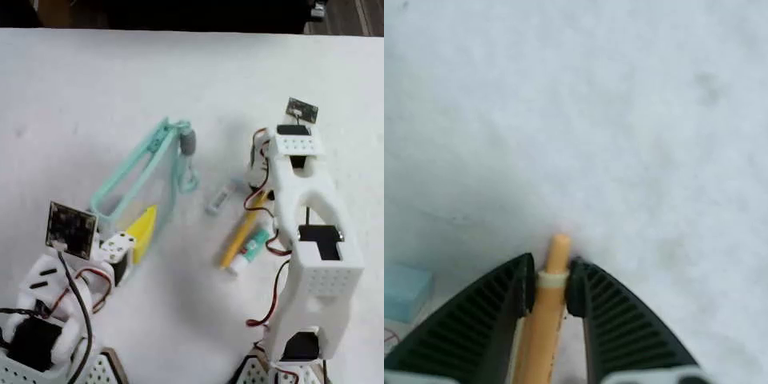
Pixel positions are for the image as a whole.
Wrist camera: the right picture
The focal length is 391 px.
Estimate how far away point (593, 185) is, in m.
0.130
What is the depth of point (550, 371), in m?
0.138
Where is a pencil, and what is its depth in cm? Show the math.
Location: (541, 345)
Endpoints: (530, 322), (560, 327)
Size in the image = sqrt((560 - 530)^2 + (327 - 322)^2) = 30 px
Real size: about 1.0 cm
Depth = focal length * real size / size in the image = 391 * 1.0 / 30 = 13.0 cm
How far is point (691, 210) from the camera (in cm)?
13.1
